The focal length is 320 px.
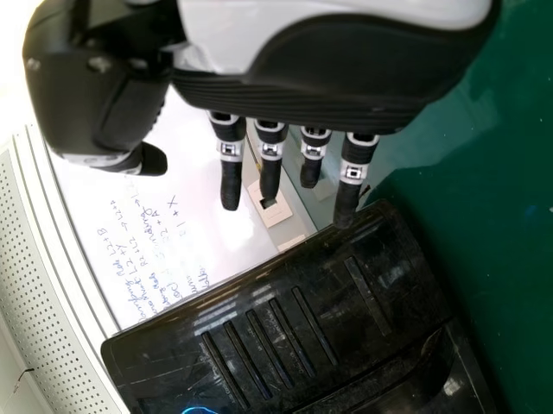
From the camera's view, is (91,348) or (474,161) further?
(91,348)

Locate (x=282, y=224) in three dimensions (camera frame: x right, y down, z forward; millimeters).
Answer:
(-38, 48, 692)

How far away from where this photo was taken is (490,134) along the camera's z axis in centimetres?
13.0

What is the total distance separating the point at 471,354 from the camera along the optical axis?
214mm

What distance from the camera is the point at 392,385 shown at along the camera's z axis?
206 millimetres

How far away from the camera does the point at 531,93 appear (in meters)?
0.098

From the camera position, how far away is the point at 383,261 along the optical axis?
22.3 cm

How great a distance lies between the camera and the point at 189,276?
67.1 cm

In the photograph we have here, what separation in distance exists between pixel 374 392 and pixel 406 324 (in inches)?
2.15

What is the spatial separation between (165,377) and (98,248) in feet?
1.876

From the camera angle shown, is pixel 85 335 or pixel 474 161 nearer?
pixel 474 161

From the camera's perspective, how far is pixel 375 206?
0.238 metres

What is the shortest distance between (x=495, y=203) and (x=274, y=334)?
0.159 metres

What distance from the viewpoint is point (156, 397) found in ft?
0.638

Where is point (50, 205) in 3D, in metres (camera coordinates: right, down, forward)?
(-0.565, 0.008, 0.603)

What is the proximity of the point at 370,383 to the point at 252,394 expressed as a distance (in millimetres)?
82

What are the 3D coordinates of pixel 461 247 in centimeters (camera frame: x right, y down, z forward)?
(10.5, 3.0, 19.4)

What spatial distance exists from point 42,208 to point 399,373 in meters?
0.770

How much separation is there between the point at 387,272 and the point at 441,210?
59 mm

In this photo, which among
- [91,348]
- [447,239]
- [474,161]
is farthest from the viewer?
[91,348]

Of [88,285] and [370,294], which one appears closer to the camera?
[370,294]

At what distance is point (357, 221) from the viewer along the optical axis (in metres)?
0.234

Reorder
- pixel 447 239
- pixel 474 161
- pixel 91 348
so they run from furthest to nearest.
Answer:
pixel 91 348
pixel 447 239
pixel 474 161
